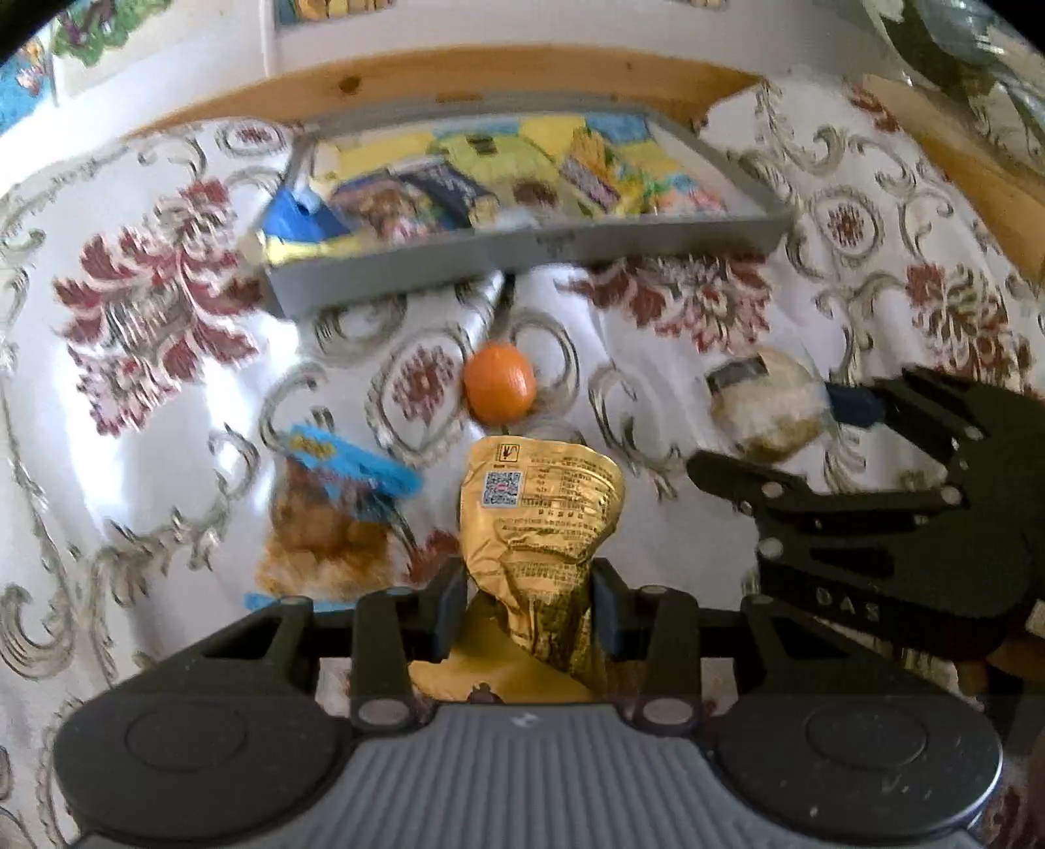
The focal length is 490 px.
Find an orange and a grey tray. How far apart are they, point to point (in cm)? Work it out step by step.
Orange: pixel (498, 379), depth ≈ 21.1 cm
Grey tray: pixel (306, 287), depth ≈ 24.5 cm
Difference in the image plane ≈ 12.9 cm
Depth difference = 24.5 − 21.1 = 3.4 cm
Straight-line distance = √(difference in the image plane² + depth difference²) = √(12.9² + 3.4²) = 13.3 cm
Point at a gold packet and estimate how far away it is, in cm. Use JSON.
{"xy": [539, 505], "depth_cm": 15.0}
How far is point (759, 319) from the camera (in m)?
0.26
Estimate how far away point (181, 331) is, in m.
0.22
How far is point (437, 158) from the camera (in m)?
0.36
